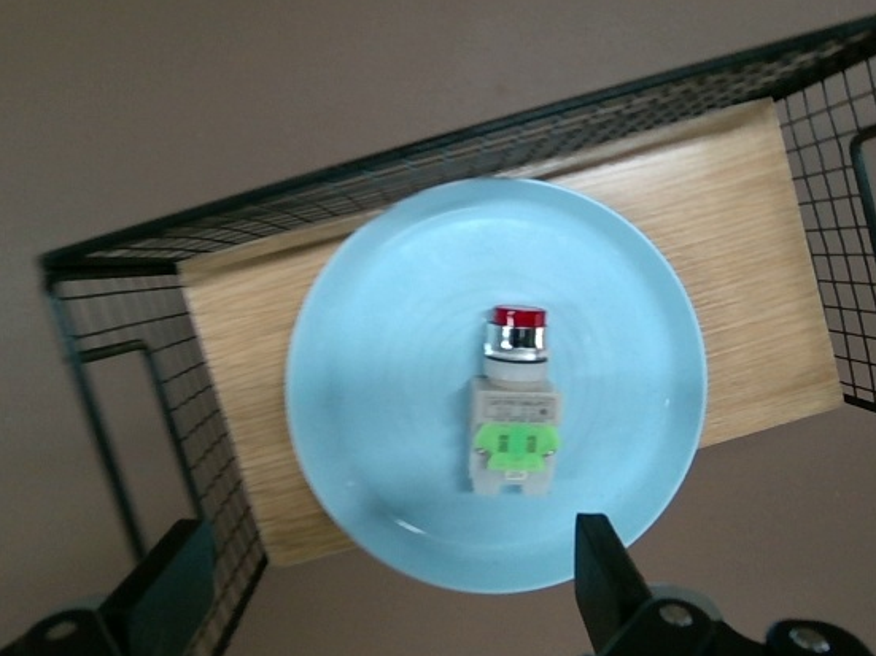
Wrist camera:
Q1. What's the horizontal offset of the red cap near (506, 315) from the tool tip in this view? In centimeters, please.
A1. Maybe 4.0 cm right.

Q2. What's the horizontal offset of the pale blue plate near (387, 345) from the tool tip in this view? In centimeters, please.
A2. Maybe 1.2 cm left.

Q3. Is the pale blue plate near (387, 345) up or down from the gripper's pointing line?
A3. The gripper should go up.

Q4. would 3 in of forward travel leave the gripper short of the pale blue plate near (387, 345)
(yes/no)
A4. Yes

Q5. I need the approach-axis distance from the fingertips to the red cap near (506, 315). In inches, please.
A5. About 4.1 in, forward only.

